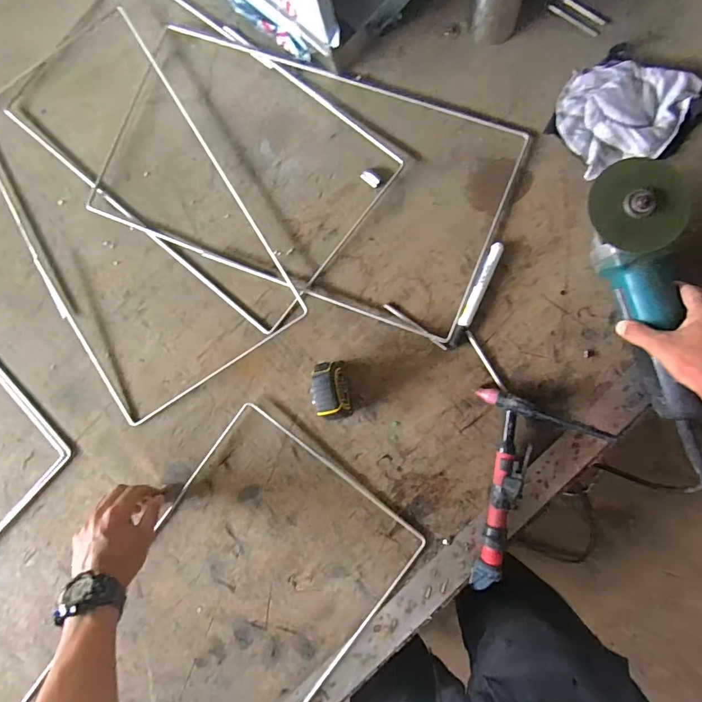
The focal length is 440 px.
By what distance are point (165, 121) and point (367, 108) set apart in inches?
11.73

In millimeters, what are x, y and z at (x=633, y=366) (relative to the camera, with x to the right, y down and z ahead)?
(355, 18, 539)

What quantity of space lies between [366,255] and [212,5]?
45.9cm

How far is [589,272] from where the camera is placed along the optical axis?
1.795ft

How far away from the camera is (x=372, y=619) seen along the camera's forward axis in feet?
1.866

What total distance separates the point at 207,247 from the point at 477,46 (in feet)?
1.536

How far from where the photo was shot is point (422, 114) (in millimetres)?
589

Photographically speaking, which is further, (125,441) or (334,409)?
(125,441)

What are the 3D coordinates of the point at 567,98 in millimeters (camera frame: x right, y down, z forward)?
(282, -327, 549)

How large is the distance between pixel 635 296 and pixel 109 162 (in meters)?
0.742

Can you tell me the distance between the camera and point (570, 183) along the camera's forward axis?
0.558 m

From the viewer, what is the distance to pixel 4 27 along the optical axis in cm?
81.3

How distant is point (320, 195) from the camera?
611 mm

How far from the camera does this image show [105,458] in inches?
24.87

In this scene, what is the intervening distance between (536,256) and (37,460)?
0.751 metres

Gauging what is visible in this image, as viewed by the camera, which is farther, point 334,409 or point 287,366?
point 287,366

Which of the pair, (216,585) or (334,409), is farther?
(216,585)

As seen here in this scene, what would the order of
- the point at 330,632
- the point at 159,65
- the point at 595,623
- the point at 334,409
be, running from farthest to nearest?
the point at 595,623, the point at 159,65, the point at 330,632, the point at 334,409

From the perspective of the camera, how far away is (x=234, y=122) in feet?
2.087

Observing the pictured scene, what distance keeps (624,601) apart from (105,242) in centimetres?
155.0

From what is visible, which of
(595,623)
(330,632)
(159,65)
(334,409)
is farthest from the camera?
(595,623)

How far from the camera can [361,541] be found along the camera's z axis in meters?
0.576

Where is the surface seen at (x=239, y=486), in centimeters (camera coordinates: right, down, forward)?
(-14.8, 18.0, 60.0)
